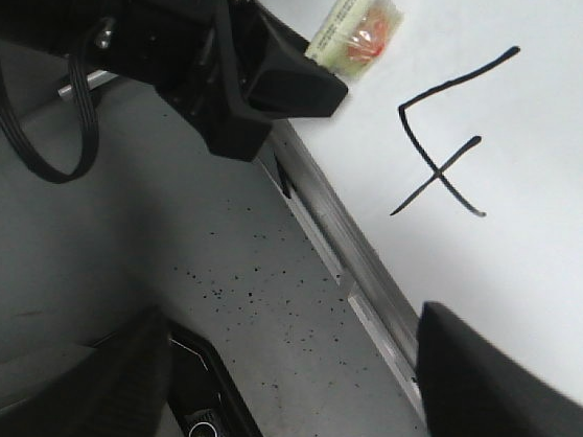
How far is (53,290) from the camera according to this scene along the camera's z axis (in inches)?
46.64

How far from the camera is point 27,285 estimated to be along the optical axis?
1189 millimetres

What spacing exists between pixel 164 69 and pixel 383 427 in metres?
0.97

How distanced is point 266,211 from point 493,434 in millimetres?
1120

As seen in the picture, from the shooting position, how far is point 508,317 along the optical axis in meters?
0.25

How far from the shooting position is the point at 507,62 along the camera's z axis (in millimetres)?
232

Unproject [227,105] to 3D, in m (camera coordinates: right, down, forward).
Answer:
(-0.026, -0.047, 0.210)

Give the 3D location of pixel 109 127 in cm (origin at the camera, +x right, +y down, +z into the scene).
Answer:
(-45.6, -22.9, 128.6)

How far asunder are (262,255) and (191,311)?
0.649ft

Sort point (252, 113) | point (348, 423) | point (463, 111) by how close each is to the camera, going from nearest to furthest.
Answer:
point (252, 113) < point (463, 111) < point (348, 423)

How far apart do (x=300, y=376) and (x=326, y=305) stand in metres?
0.15

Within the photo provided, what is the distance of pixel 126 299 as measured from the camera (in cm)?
116.9

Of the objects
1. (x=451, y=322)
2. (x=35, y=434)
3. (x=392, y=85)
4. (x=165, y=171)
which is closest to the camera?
(x=35, y=434)

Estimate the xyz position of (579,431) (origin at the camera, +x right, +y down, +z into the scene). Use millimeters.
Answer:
(37, 27, 66)

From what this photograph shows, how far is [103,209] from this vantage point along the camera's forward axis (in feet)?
4.03

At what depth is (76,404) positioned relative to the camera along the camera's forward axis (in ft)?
0.25

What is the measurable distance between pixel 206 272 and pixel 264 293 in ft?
0.47

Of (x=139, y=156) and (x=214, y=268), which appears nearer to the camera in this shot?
(x=214, y=268)

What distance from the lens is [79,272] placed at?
1192 millimetres

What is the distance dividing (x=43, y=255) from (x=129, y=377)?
4.094 ft

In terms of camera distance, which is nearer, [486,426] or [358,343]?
[486,426]

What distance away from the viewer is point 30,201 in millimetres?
1243

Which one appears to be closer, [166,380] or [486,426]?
[486,426]
